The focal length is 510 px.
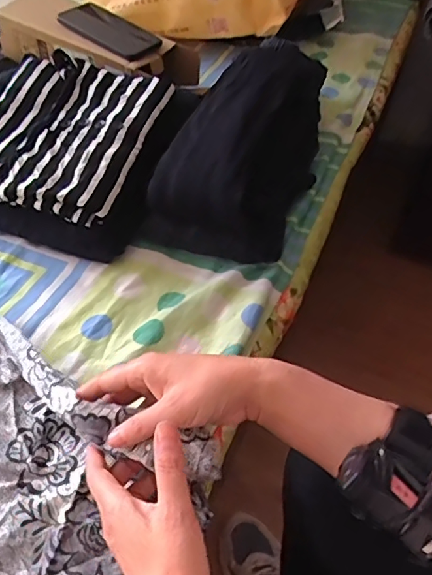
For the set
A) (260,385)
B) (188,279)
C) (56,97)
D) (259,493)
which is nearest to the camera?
(260,385)

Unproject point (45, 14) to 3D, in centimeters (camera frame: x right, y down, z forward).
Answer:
(-27.4, -44.0, 79.2)

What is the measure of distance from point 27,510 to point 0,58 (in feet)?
2.38

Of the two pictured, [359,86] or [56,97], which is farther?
[359,86]

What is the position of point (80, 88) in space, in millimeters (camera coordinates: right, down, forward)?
(-183, -269, 672)

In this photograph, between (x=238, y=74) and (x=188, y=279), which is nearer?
(x=188, y=279)

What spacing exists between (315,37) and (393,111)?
342 mm

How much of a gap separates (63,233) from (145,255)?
3.93 inches

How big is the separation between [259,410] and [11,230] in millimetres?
386

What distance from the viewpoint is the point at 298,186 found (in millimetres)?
681

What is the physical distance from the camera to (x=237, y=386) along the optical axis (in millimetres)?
368

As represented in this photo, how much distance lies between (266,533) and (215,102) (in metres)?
0.65

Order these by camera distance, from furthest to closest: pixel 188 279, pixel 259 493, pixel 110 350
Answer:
pixel 259 493, pixel 188 279, pixel 110 350

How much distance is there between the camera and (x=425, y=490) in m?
0.34

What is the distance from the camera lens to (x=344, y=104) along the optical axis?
0.85 meters

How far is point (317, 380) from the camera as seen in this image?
38.5 cm

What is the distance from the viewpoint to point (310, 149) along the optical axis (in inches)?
28.48

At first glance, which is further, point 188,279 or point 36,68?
point 36,68

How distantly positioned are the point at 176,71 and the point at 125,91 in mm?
199

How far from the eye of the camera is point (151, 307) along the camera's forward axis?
56.8 centimetres

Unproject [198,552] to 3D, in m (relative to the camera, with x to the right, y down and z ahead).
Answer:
(-0.011, 0.161, 0.309)

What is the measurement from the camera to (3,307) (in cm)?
54.6

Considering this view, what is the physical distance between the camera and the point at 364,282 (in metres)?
1.42
